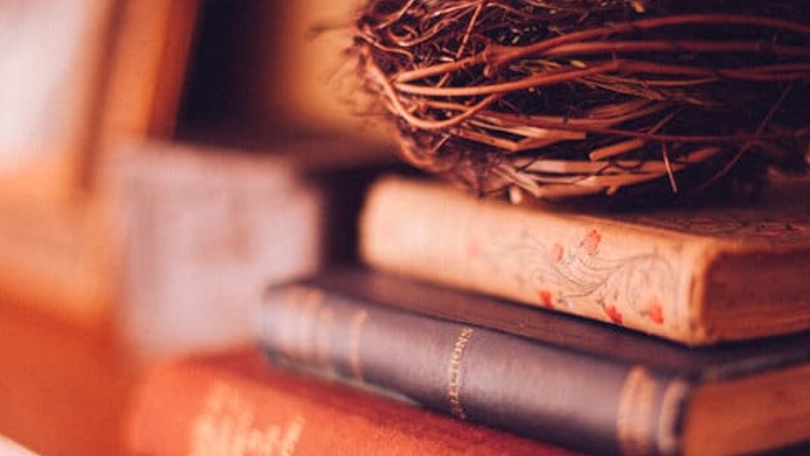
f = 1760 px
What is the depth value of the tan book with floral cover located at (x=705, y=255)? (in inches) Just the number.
17.5
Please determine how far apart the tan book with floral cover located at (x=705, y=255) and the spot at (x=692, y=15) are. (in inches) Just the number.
2.5
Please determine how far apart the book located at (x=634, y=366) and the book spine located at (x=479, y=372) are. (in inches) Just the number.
2.1
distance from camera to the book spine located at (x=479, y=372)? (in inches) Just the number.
18.9
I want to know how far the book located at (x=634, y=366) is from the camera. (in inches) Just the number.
17.4
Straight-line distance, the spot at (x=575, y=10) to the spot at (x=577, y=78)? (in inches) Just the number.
0.7
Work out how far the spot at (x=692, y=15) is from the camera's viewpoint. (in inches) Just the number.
17.9
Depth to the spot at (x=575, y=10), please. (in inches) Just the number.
18.2
